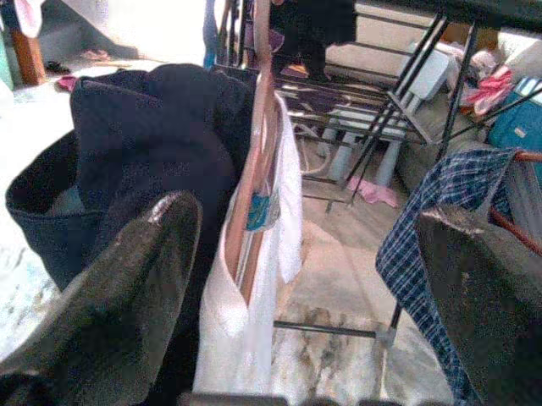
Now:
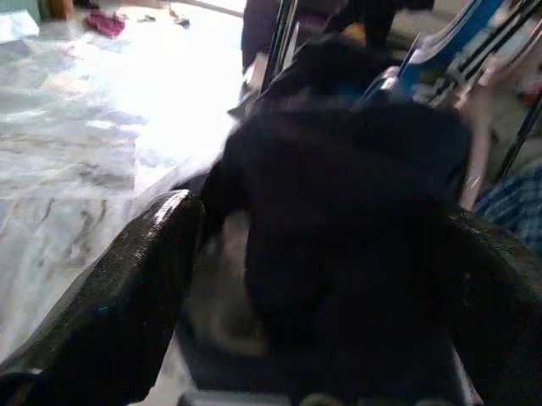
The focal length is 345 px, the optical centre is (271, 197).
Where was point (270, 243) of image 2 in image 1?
[90, 143]
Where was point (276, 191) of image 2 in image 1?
[89, 110]
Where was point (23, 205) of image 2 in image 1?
out of view
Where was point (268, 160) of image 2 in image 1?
[82, 93]
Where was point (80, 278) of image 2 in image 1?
on the gripper
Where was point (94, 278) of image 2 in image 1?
on the gripper
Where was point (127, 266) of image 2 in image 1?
on the gripper
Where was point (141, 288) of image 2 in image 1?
on the gripper
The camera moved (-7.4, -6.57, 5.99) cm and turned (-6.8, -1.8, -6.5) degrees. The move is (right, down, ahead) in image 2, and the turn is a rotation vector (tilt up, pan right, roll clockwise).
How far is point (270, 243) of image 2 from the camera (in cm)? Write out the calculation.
Match in image 1: (90, 143)
Lens distortion: small
With the camera's turn undone = (90, 143) rotated by (6.8, 1.8, 6.5) degrees = (108, 81)
Shift in x = 108 − 270 = -162 px
Pixels from centre = 108 − 271 = -163 px
Depth = (focal length × move right − pixels from centre × move ahead) / shift = (345 × (-7.4) − (-163) × 5.99) / (-162) = (-2553 − (-976.37)) / (-162) = -1576.63 / (-162) = 9.7 cm
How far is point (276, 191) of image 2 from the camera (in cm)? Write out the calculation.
Match in image 1: (89, 110)
Lens distortion: small
With the camera's turn undone = (89, 110) rotated by (6.8, 1.8, 6.5) degrees = (109, 46)
Shift in x = 109 − 276 = -167 px
Pixels from centre = 109 − 271 = -162 px
Depth = (focal length × move right − pixels from centre × move ahead) / shift = (345 × (-7.4) − (-162) × 5.99) / (-167) = (-2553 − (-970.38)) / (-167) = -1582.62 / (-167) = 9.5 cm
